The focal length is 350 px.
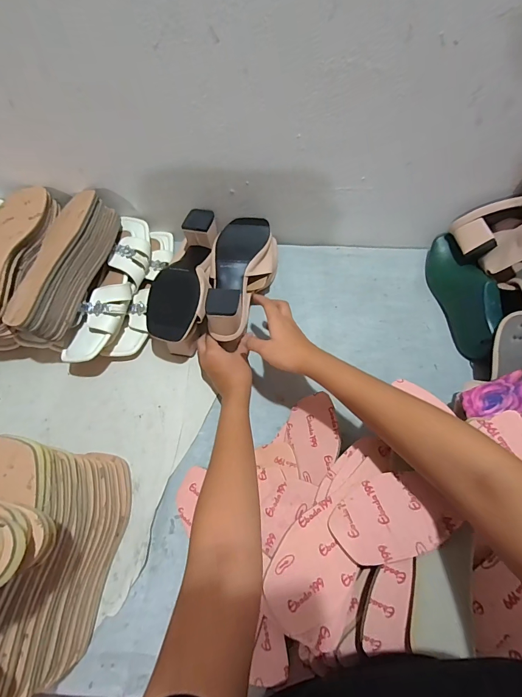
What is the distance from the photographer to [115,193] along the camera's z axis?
60.0 centimetres

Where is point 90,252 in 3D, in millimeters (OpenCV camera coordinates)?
(-264, -149, 545)

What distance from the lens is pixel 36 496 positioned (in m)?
0.334

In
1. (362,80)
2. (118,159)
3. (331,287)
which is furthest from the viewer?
(331,287)

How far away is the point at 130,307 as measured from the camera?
594mm

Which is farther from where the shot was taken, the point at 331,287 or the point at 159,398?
the point at 331,287

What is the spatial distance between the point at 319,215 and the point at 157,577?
0.607 meters

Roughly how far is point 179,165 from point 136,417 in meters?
0.397

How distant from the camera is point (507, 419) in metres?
0.376

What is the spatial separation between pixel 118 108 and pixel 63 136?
106 mm

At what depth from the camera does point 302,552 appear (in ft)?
1.334

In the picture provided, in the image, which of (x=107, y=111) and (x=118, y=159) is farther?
(x=118, y=159)

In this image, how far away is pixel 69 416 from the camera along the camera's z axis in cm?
56.4

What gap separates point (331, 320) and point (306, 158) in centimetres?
25.6

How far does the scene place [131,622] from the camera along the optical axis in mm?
459

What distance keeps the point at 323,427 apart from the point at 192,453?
0.204m

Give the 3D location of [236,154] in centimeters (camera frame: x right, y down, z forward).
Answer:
(-3.5, -28.2, 51.1)

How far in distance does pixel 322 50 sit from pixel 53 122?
0.385 m

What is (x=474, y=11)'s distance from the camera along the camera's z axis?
1.121ft

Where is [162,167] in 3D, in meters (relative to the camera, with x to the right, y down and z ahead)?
(-0.154, -0.282, 0.550)

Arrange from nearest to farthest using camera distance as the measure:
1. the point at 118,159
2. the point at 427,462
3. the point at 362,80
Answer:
the point at 427,462 → the point at 362,80 → the point at 118,159

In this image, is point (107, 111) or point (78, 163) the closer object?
point (107, 111)

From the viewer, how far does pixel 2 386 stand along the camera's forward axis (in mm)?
597
